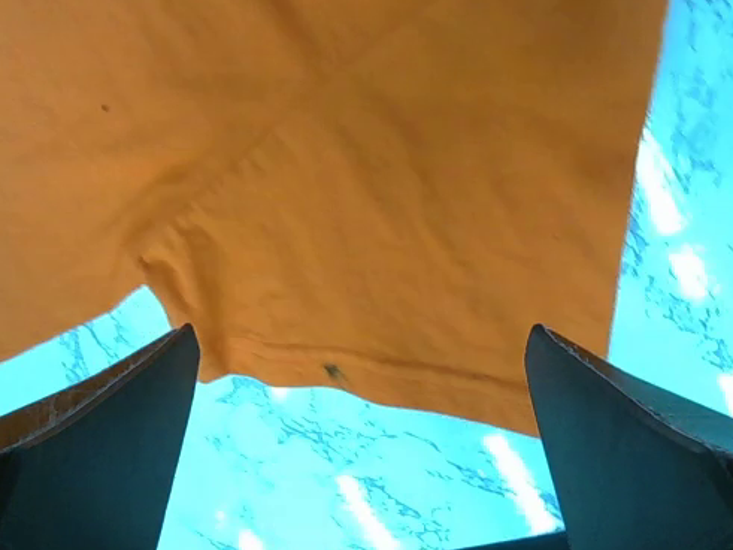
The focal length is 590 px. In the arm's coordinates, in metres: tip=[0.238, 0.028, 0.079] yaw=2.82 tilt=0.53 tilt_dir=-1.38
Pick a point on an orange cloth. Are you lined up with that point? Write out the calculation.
Orange cloth: pixel (345, 124)
Where the gripper would land: (412, 246)
Offset right in the image ~ -0.024 m
Offset up in the image ~ 0.043 m
Image right, in the arm's axes = (cos(yaw), sin(yaw)) = (cos(2.82), sin(2.82)) = (-0.949, 0.316)
Image up, in the arm's axes = (-sin(yaw), cos(yaw)) = (-0.316, -0.949)
Move = offset right * image right + offset up * image up = -0.024 * (-0.949, 0.316) + 0.043 * (-0.316, -0.949) = (0.009, -0.048) m
Target = tip + move = (0.238, 0.028) + (0.009, -0.048) = (0.247, -0.020) m
Length of the move = sqrt(0.009**2 + (-0.048)**2) = 0.049 m
Lined up (within 0.02 m)? 0.049 >= 0.02, so no
